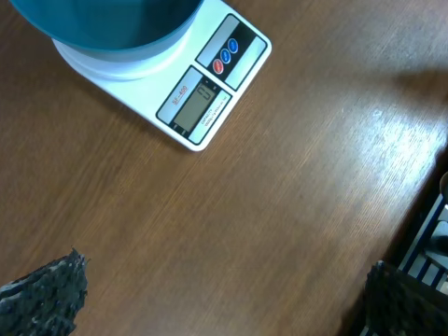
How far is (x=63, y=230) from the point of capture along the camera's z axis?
0.321 meters

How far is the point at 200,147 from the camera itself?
0.326 m

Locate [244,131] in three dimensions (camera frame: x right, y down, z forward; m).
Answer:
(0.024, -0.041, 0.348)

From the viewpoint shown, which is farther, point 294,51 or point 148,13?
point 294,51

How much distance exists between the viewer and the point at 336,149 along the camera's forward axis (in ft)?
1.180

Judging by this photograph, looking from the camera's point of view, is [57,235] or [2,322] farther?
[57,235]

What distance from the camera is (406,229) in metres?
0.366

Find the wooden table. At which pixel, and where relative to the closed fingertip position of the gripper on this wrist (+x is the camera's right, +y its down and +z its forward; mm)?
[249, 205], offset (28, 9, 249)

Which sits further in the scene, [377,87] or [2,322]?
[377,87]

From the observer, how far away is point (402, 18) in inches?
14.90

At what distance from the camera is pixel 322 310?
0.349m

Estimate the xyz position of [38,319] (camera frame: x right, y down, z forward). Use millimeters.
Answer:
(-46, 38, 75)

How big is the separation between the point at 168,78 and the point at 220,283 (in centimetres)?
22.9

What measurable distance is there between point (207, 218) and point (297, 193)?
108 millimetres

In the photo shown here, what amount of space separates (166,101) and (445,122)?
0.350m

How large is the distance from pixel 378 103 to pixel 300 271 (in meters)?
0.225

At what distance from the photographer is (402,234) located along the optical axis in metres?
0.365

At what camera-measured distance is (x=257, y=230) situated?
34.4 cm
